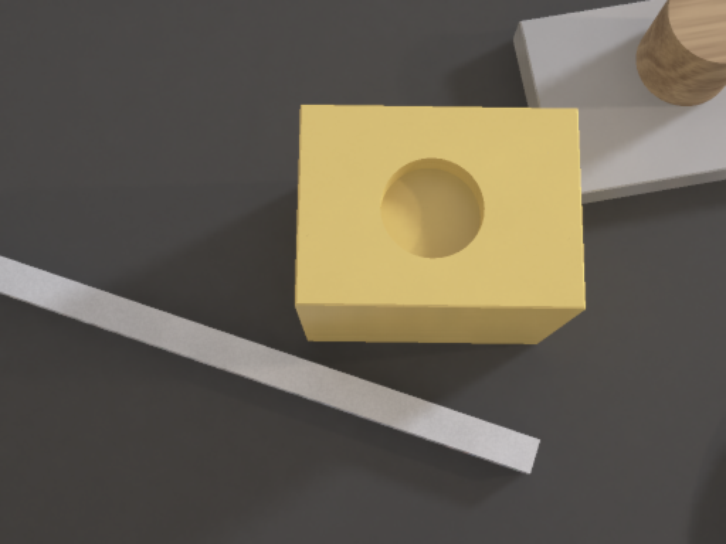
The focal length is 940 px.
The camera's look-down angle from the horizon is 78°.
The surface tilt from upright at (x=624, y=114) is 90°.
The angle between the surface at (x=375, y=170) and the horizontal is 0°.
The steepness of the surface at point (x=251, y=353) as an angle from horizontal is 0°.
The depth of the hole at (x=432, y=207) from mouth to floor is 0.3 inches.
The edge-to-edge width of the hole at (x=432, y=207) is 1.0 inches.
